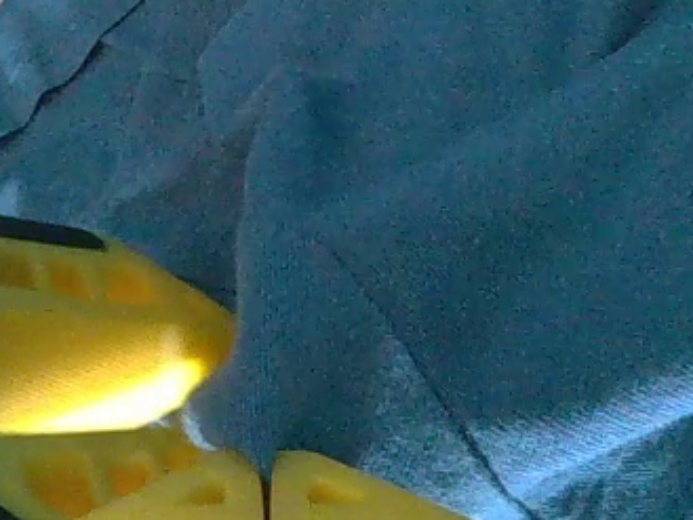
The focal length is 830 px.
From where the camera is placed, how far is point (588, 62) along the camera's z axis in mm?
179

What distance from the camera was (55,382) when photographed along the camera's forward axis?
143mm

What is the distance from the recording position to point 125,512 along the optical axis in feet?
0.250

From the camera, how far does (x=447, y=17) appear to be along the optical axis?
0.624 feet

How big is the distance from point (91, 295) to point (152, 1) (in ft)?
0.569

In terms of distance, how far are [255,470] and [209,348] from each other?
0.255 ft

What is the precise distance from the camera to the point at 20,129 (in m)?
0.308

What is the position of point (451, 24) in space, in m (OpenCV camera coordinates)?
(0.024, -0.054, 0.189)

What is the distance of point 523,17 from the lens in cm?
18.6

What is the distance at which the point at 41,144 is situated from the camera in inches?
11.88

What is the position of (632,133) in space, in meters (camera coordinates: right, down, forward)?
(0.054, -0.024, 0.162)

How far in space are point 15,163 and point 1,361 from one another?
0.188m

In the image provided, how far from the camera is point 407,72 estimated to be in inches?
7.37

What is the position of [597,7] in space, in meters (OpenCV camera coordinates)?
(0.054, -0.055, 0.180)

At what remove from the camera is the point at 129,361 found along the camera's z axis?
0.151 m
